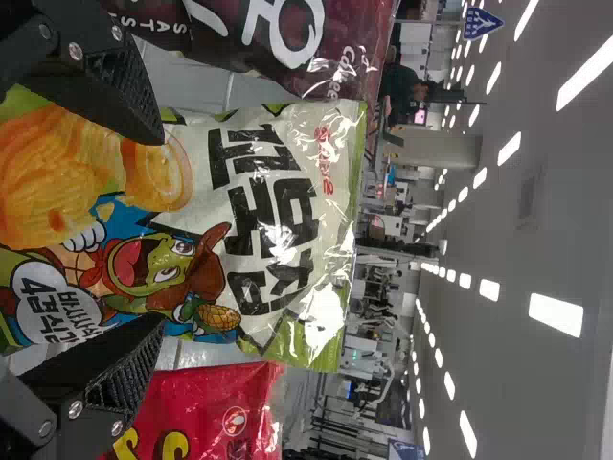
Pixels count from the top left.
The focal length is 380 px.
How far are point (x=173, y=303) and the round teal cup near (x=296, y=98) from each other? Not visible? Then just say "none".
none

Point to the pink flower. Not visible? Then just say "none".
none

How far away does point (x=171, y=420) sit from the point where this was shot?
~206 mm.

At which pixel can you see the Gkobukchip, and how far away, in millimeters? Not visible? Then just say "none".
(x=287, y=221), 200 mm

